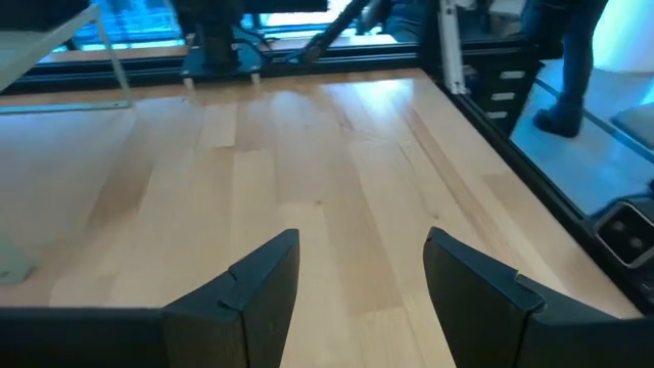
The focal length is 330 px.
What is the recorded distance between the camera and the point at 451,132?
0.458 meters

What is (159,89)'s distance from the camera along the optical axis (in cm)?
53.4

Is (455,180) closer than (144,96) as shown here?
Yes

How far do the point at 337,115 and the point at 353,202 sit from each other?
18.0 cm

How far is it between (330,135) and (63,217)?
1.018 feet

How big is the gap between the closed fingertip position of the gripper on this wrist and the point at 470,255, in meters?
0.036

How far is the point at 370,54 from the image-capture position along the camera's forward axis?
61.8 cm

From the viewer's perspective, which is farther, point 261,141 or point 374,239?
point 261,141

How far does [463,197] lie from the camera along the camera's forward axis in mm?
363

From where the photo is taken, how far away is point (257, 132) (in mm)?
449

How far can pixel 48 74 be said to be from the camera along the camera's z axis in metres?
0.534

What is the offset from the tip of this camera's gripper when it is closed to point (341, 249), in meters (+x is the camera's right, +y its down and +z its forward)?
(0.001, 0.039, 0.199)

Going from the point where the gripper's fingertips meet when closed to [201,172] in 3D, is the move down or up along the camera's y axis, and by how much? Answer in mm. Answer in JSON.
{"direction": "up", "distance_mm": 37}

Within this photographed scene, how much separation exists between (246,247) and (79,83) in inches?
17.72

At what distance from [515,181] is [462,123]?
12.9cm

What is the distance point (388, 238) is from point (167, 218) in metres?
0.223

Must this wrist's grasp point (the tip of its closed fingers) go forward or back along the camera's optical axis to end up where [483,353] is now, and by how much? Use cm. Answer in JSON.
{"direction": "back", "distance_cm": 3.8}

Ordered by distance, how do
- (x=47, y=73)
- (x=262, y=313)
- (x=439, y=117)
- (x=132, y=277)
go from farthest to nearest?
(x=47, y=73) > (x=439, y=117) > (x=132, y=277) > (x=262, y=313)

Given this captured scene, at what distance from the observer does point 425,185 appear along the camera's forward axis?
376mm

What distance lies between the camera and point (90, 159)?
1.314ft

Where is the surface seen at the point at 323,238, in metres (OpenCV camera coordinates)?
(-0.006, 0.049, 0.318)

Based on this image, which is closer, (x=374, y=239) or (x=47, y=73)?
(x=374, y=239)

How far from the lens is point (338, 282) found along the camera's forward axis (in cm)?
28.3

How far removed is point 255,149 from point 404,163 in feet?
0.610

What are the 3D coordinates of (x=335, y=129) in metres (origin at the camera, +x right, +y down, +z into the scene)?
(0.008, -0.080, 0.457)

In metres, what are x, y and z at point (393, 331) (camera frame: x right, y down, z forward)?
(0.049, 0.111, 0.253)

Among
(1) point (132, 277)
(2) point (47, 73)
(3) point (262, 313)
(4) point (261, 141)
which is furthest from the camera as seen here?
(2) point (47, 73)
